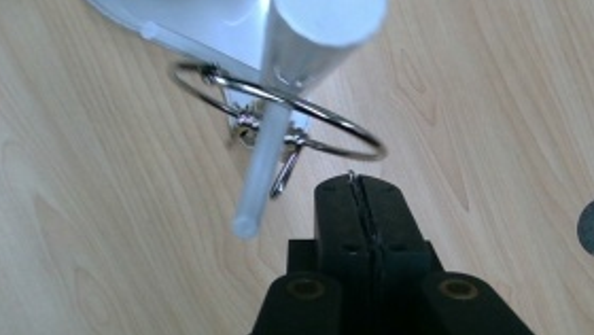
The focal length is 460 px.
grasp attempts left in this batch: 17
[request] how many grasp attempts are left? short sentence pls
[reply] There are 17 grasp attempts left.
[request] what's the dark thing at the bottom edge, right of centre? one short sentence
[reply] It's the black two-jaw gripper.
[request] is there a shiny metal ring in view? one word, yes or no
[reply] Yes
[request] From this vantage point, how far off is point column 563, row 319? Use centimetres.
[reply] 37.1 centimetres
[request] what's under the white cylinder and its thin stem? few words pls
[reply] a light wood-grain surface
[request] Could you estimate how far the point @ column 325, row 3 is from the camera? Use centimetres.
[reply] 8.1 centimetres
